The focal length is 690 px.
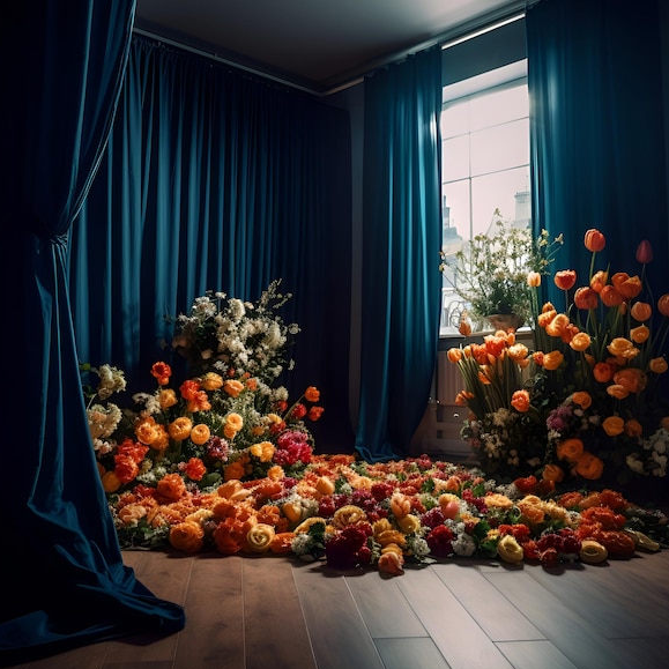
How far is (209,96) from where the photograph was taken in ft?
14.6

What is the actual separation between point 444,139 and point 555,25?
1.14 meters

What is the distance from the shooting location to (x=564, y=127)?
12.3 ft

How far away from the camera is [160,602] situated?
5.62 feet

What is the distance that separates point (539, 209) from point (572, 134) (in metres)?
0.43

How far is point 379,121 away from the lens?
15.7 feet

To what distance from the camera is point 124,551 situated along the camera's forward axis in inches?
90.8

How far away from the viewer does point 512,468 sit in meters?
3.37

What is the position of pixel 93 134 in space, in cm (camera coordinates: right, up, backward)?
(-69, 57, -196)

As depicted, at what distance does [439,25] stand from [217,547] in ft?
11.5

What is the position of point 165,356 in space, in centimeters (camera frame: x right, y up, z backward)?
(-100, -13, -406)

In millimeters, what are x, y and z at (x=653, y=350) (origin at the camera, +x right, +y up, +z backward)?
(1545, -78, -3322)

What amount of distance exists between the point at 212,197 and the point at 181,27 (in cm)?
106

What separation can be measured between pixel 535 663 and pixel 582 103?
310cm

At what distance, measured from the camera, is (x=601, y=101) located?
358 centimetres

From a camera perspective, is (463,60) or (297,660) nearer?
(297,660)

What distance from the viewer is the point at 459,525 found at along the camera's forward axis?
7.73 ft

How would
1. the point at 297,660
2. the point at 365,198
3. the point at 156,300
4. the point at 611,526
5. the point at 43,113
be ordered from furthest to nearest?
the point at 365,198, the point at 156,300, the point at 611,526, the point at 43,113, the point at 297,660

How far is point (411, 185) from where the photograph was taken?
454 cm

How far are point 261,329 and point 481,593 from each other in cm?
231

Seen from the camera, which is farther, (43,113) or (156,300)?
(156,300)

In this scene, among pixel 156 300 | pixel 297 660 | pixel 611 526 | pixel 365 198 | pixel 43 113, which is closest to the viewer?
pixel 297 660
